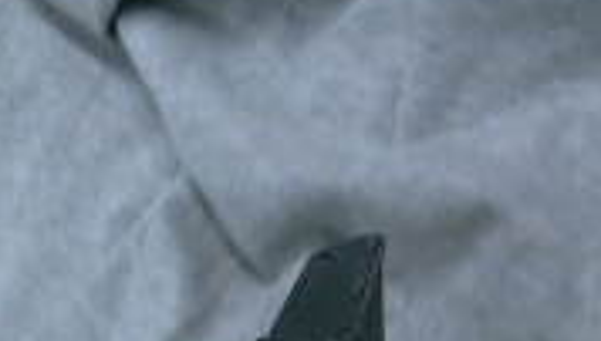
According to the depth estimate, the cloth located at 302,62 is 0.220 m from the camera.
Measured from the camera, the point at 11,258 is 0.213 m away.
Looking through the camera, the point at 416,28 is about 0.207 m away.
